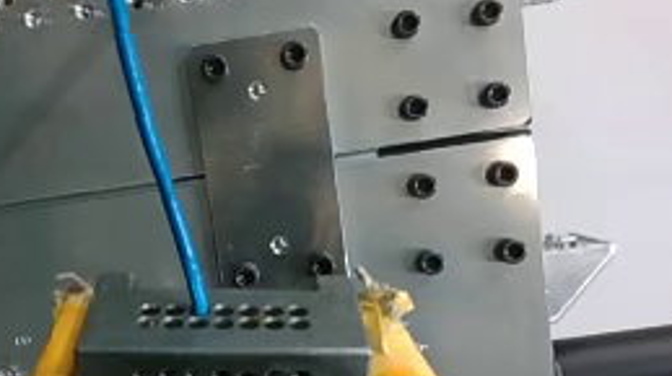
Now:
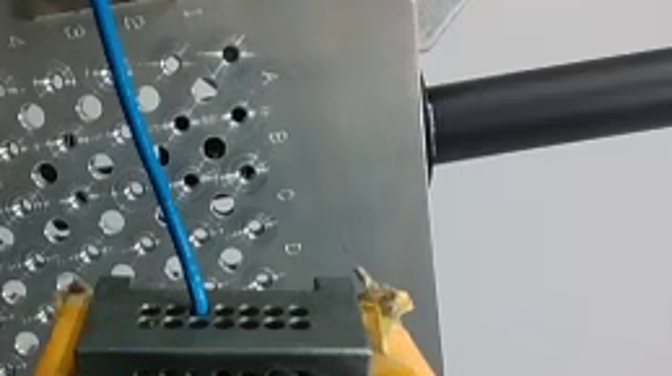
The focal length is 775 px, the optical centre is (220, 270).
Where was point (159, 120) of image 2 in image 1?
out of view
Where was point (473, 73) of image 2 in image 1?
[596, 331]
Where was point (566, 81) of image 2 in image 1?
out of view
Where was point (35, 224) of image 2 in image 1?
out of view
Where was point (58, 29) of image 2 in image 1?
hidden
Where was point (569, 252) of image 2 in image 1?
out of view
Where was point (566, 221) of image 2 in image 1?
out of view
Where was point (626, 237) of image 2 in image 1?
out of view
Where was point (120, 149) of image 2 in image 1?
out of view
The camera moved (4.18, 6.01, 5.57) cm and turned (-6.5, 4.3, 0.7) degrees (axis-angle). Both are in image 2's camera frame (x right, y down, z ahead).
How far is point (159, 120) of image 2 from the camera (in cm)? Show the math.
Match in image 1: out of view, so can't triangulate
Depth by eye: about 26.7 cm
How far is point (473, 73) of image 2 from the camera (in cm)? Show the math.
Match in image 1: (596, 331)
Lens distortion: small
Corrected for the turn = (596, 331) rotated by (6.5, -4.3, -0.7) degrees = (526, 238)
Parallax in y = 238 - 73 = 165 px
Pixels from centre = 238 - 270 = -32 px
Depth = (focal length * move down - pixels from centre * move ahead) / parallax = (775 * 6.01 - (-32) * 5.57) / 165 = (4657.75 - (-178.24)) / 165 = 4835.99 / 165 = 29.3 cm
